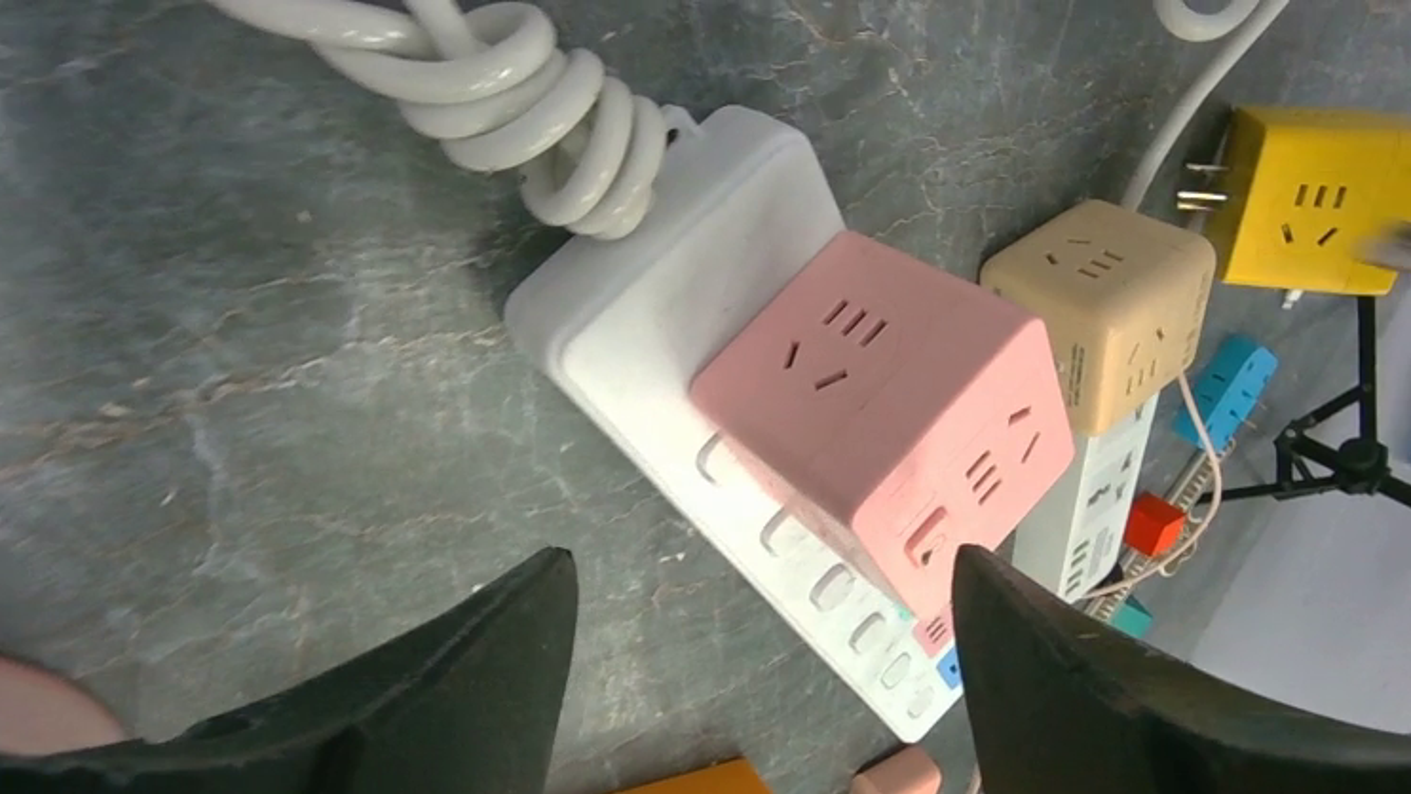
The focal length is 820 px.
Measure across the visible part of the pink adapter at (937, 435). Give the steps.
Physical size ≈ 8.1 cm
Edge pixels: (773, 298), (1027, 510)
Size in the image = √((1027 - 773)² + (510 - 298)²) = 331 px
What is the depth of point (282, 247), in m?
0.158
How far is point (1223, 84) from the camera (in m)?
0.327
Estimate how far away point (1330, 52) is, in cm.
36.5
